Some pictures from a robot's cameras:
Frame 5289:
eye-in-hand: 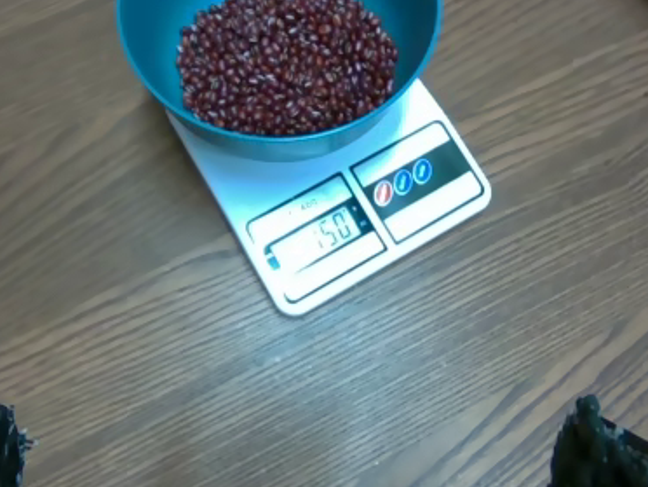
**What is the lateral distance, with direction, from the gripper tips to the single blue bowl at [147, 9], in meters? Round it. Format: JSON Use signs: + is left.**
{"left_m": 0.08}

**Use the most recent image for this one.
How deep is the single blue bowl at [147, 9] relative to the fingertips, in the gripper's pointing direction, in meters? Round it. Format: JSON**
{"answer_m": 0.27}

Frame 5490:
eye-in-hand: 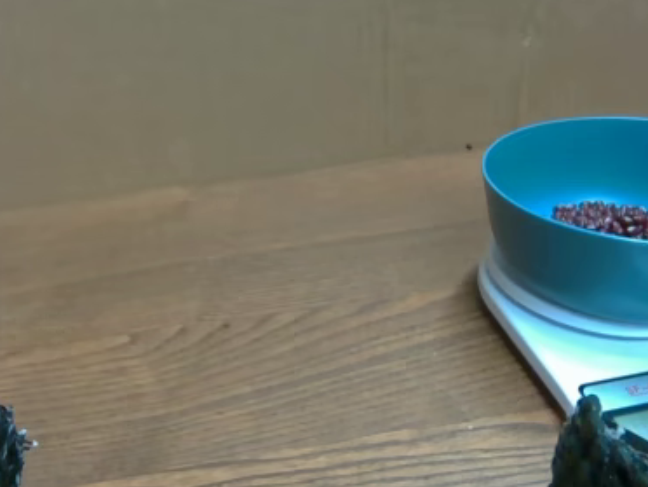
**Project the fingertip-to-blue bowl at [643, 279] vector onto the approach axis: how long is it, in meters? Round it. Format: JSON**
{"answer_m": 0.16}

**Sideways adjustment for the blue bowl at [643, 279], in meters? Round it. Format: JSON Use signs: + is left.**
{"left_m": -0.17}

